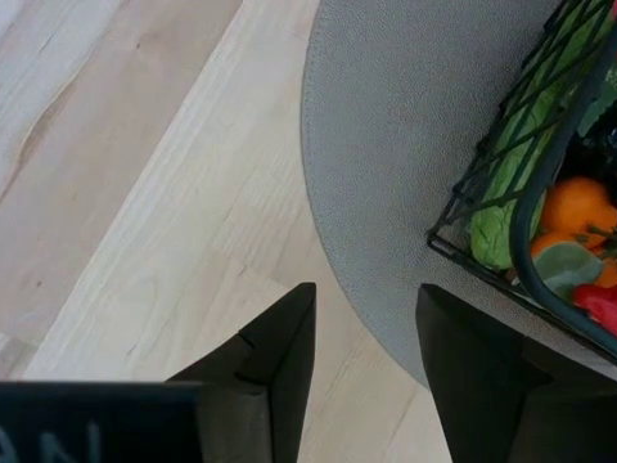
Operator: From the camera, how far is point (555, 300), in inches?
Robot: around 4 inches
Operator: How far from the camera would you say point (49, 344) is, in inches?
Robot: around 8 inches
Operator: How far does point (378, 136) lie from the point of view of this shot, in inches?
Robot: around 9 inches
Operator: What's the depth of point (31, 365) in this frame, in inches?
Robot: around 8 inches
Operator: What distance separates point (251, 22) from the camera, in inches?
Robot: around 9 inches
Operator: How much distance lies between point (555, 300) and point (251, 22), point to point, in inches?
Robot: around 8 inches
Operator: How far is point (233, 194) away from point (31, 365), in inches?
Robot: around 5 inches
